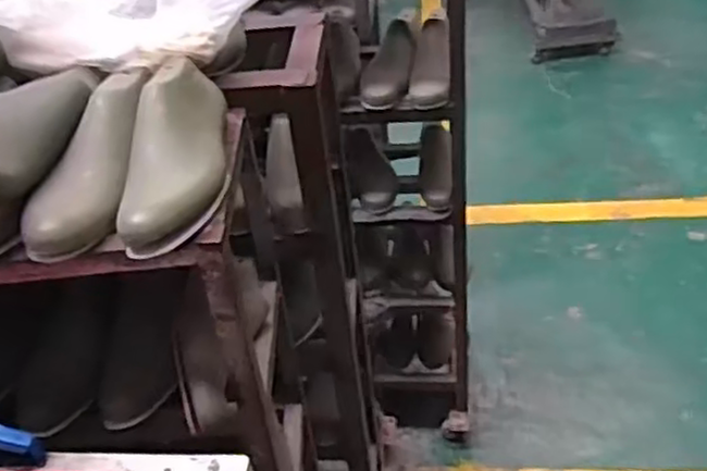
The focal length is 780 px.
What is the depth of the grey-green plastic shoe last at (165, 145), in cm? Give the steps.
Edge pixels: (188, 58), (149, 258)
Physical size ≈ 19.7 cm
Apparent size = √((188 − 149)² + (258 − 58)²) = 204 px
Distance = focal length × physical size / apparent size = 780 × 19.7 / 204 = 75.3 cm
